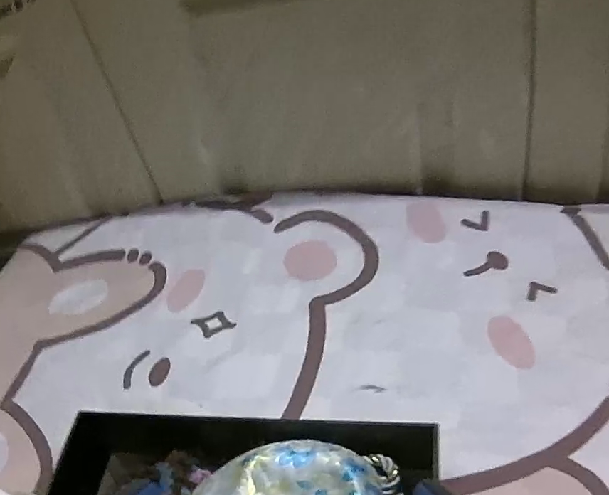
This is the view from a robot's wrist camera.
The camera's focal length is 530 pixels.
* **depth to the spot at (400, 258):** 409 mm
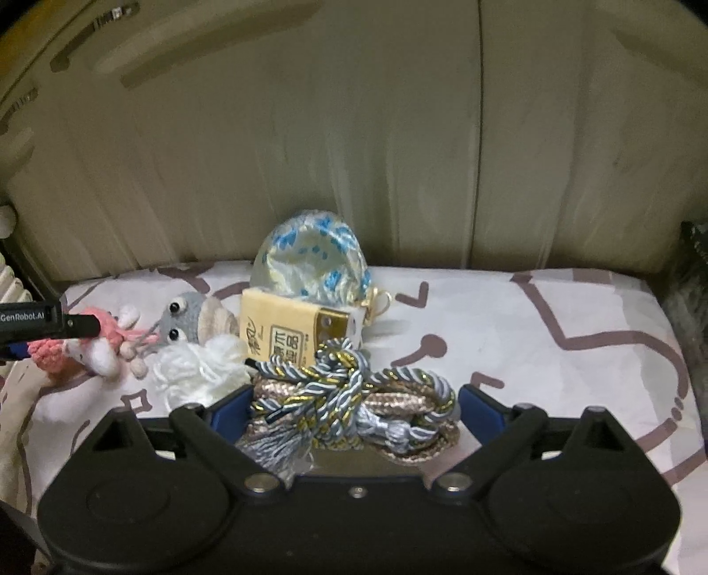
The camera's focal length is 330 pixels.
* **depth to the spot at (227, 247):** 276 mm
